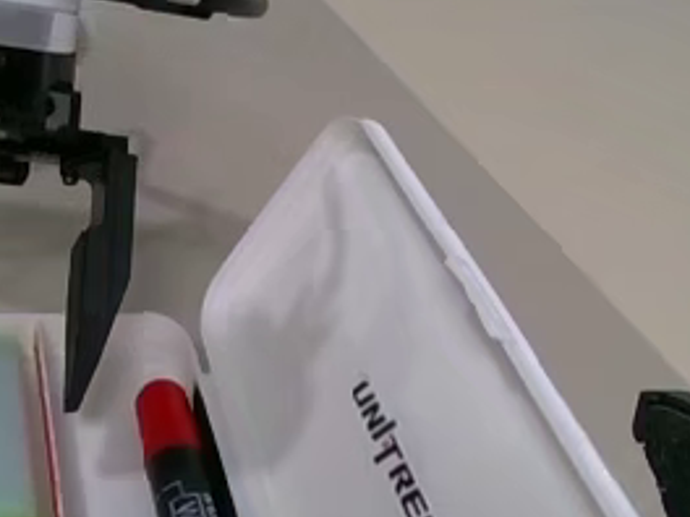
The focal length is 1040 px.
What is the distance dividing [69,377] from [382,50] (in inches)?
15.07

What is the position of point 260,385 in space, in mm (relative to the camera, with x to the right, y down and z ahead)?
(-26, 37, 301)

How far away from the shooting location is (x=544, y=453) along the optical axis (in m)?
0.20

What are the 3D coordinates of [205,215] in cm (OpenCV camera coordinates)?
(-6.0, -1.8, 43.1)

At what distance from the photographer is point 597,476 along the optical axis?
0.627 feet

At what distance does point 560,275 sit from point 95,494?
0.788 ft

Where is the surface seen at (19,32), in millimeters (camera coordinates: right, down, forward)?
(-84, -58, 261)

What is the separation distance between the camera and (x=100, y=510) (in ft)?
0.92

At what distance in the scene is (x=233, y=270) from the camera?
32.6 cm

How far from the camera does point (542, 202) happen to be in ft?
1.65

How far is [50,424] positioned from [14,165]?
81 mm

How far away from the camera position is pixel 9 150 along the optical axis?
0.30 m

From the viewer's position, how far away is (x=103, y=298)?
29.1cm

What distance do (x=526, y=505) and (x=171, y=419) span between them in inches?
4.88

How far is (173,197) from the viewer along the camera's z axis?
0.44 meters

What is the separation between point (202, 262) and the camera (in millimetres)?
401
